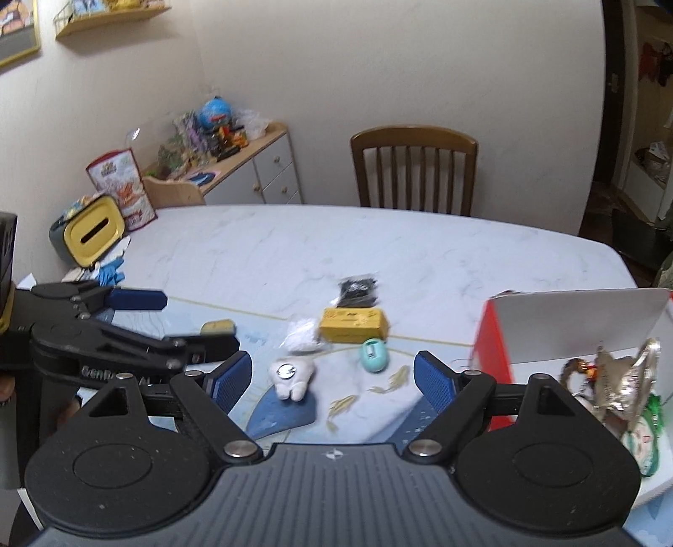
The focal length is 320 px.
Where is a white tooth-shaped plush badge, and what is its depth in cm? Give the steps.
Position in the image: (290, 373)
Endpoints: (269, 375), (308, 380)
Apparent size = √((308 - 269)² + (380 - 375)²) = 39 px
Actual size ≈ 4.4 cm
Depth = focal length · actual size / apparent size = 320 · 4.4 / 39 = 36.1 cm
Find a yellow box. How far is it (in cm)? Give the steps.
Position in the image: (347, 325)
Endpoints: (354, 308), (354, 343)
Apparent size = 343 - 308 = 35 px
Actual size ≈ 4.2 cm
Depth = focal length · actual size / apparent size = 320 · 4.2 / 35 = 38.4 cm
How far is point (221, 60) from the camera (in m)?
1.026
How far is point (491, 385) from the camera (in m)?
0.082
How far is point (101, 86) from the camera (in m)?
0.643
